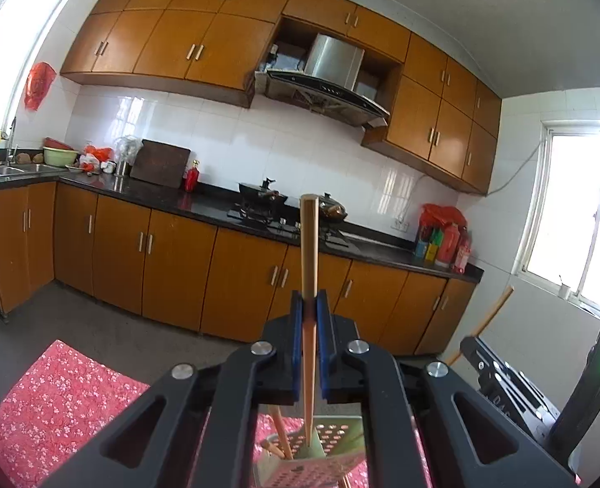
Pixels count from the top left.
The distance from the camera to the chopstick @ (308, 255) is 3.9 inches.
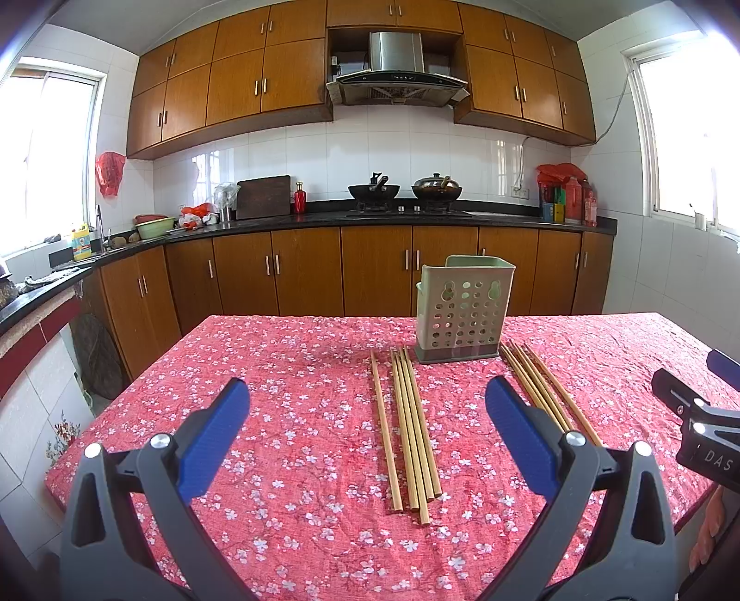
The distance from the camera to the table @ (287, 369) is 15.4 inches.
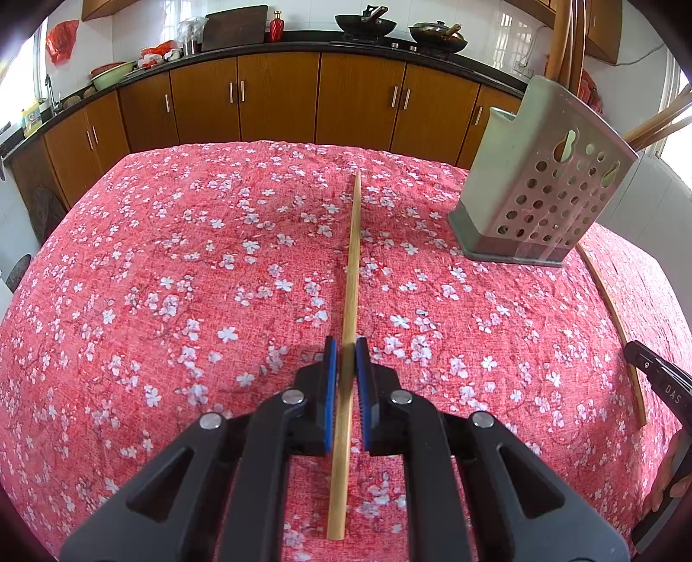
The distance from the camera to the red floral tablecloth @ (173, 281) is 5.7 inches.
